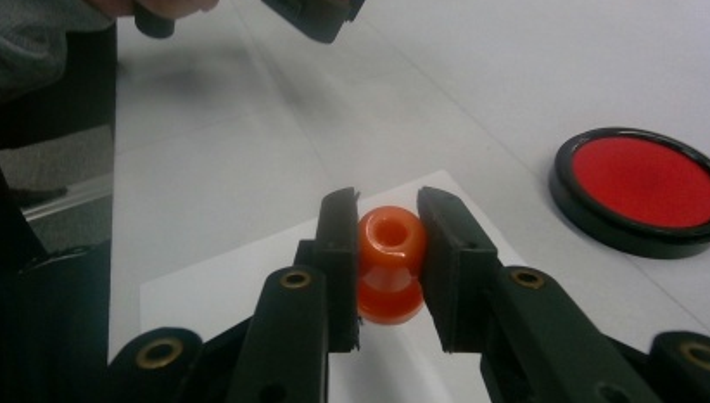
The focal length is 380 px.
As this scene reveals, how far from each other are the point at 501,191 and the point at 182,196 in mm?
160

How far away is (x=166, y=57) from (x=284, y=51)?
0.308ft

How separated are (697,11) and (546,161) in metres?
0.224

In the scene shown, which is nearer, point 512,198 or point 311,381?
point 311,381

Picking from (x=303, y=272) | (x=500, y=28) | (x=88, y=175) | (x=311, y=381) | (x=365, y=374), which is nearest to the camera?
(x=311, y=381)

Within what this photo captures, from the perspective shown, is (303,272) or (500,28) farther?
(500,28)

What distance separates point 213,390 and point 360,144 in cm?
16.5

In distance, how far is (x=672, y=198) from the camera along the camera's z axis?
0.155 meters

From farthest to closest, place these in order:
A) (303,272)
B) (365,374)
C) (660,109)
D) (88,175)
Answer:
1. (88,175)
2. (660,109)
3. (365,374)
4. (303,272)

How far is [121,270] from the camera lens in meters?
0.166

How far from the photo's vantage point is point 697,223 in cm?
14.6

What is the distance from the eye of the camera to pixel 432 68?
0.257 m

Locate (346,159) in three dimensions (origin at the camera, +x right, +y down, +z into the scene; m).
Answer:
(-0.005, -0.022, 0.203)

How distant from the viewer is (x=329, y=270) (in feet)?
0.231

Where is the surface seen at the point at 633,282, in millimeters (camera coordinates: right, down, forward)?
(108, 31, 144)

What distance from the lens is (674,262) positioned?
0.488 feet

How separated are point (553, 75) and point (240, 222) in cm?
21.4

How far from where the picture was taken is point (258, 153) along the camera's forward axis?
211mm

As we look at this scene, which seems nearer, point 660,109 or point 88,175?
point 660,109

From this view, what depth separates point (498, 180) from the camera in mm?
185

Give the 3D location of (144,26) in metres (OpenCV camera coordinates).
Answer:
(-0.143, -0.119, 0.253)

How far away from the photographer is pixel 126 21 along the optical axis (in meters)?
0.340

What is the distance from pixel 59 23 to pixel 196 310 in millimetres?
209
